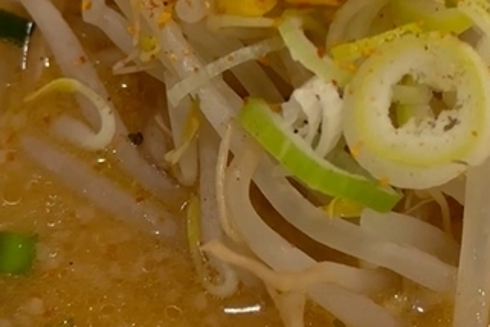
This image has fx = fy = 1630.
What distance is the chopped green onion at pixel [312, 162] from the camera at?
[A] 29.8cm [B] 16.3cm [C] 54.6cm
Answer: A
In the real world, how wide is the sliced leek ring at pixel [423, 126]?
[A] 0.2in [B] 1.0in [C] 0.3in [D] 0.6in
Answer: B
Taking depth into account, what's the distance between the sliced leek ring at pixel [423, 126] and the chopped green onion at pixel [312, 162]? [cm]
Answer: 2.2cm
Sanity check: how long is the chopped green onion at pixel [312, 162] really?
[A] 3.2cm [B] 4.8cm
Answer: A
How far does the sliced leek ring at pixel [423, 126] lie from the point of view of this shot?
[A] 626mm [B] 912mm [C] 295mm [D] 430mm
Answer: C
